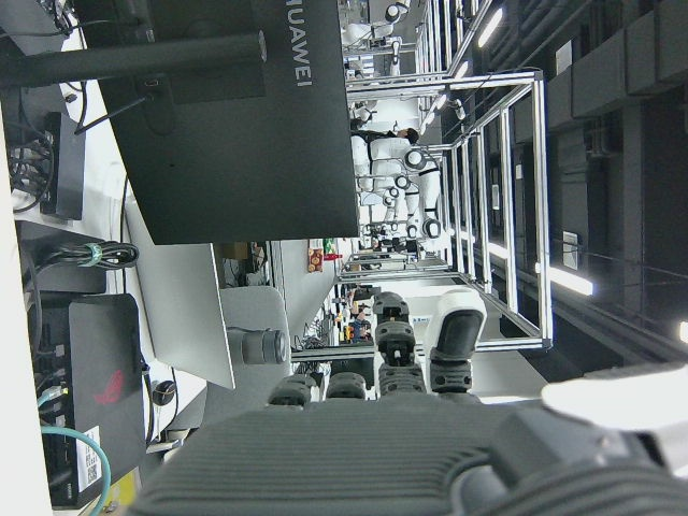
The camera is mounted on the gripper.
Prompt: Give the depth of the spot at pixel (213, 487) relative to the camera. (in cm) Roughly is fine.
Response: 8 cm

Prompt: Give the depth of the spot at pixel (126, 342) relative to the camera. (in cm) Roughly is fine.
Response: 75 cm

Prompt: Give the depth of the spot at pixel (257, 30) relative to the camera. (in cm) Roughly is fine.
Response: 57 cm

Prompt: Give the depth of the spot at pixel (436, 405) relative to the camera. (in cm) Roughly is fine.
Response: 10 cm

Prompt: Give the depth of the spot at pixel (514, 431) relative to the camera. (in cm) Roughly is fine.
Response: 8 cm

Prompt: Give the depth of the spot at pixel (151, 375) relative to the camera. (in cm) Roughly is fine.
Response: 88 cm

